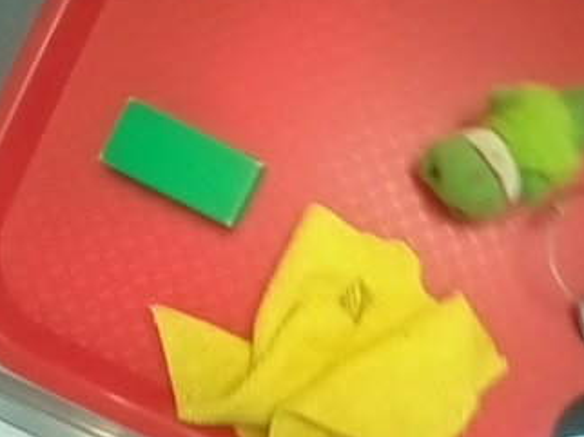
Query: Can the hand, opened 0.5 inches, get around the green block at 153,147?
Result: No.
Query: Say the depth of the lime-green plush toy at 528,147. No need to be exact.
Result: 8 inches.
